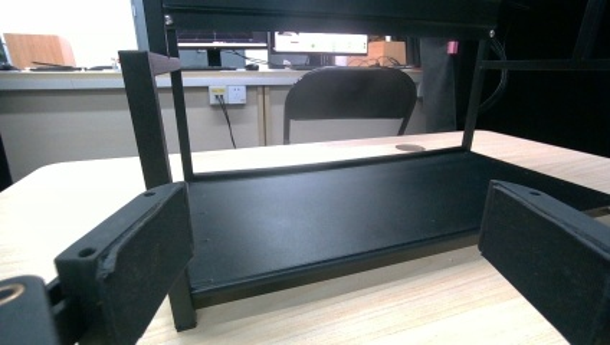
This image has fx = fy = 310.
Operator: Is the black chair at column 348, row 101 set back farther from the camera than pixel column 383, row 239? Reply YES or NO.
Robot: YES.
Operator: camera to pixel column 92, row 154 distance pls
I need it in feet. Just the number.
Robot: 4.5
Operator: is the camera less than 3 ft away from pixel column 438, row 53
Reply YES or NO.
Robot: NO.
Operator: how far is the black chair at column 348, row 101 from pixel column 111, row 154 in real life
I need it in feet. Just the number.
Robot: 3.6
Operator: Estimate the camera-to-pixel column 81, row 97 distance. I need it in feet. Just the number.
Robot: 4.3
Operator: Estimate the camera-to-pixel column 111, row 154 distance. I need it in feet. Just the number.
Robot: 4.6
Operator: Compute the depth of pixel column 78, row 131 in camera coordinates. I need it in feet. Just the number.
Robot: 4.4
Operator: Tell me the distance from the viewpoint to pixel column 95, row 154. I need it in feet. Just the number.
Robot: 4.6
